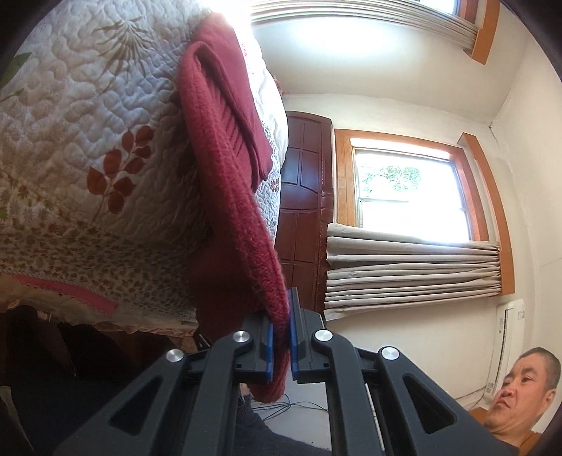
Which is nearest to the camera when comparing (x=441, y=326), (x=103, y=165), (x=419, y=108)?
(x=103, y=165)

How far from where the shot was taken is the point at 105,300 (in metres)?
0.270

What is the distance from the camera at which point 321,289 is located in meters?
1.318

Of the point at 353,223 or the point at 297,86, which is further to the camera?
the point at 297,86

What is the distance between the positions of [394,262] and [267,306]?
54.63 inches

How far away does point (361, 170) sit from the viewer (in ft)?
5.807

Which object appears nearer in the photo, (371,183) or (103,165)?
(103,165)

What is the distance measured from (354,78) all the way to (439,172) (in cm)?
130.3

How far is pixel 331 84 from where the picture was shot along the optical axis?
185.9cm

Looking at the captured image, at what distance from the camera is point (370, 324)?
1.260 meters

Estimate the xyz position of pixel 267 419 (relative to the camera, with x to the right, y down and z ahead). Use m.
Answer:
(-0.094, 1.232, 1.091)

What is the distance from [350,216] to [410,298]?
727 millimetres

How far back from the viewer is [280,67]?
1686 mm

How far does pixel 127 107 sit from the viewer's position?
14.9 cm

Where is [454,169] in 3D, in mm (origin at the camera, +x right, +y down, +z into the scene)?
(1736, -702, 1560)

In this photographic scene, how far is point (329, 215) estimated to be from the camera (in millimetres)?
1482

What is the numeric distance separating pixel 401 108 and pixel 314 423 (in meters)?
3.029

